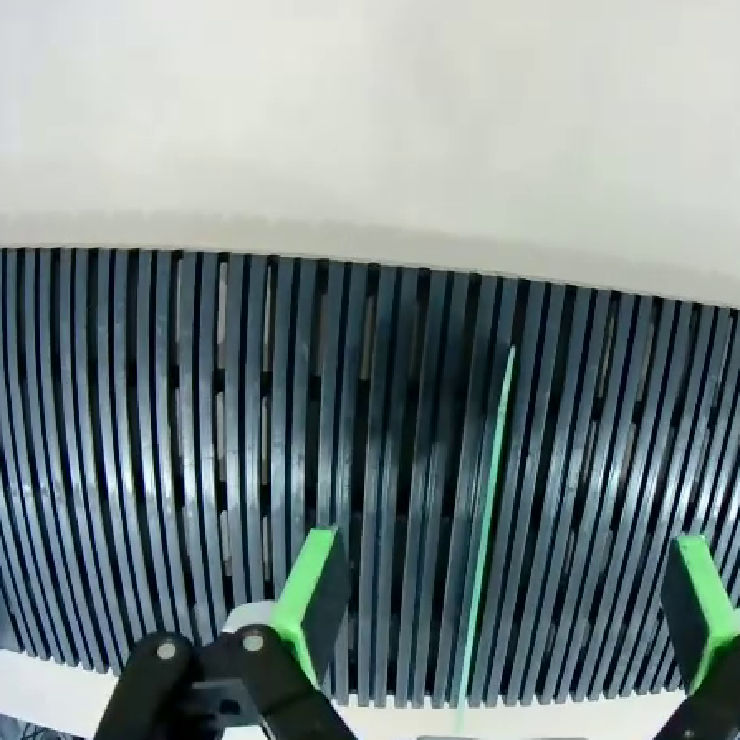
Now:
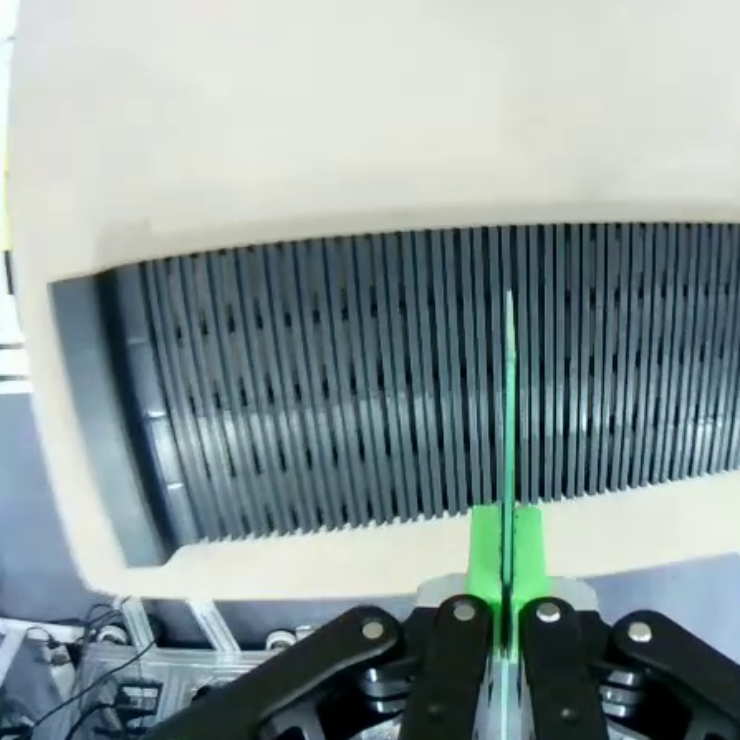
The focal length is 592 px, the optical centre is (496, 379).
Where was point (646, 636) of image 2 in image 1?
on the gripper
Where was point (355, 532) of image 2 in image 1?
hidden
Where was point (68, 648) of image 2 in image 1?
out of view
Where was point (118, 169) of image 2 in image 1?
out of view
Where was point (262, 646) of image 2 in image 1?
hidden
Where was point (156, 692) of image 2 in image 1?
hidden
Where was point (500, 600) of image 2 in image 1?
on the gripper
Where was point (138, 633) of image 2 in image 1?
hidden
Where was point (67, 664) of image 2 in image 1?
out of view
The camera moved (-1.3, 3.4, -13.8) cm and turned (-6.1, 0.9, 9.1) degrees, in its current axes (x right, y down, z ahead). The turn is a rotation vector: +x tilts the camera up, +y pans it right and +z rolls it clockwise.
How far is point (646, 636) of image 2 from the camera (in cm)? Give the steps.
In image 1: it moves with the camera, so can't triangulate
Depth ≈ 9.6 cm
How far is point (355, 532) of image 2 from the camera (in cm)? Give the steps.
In image 1: hidden, so can't triangulate
Depth ≈ 38.4 cm
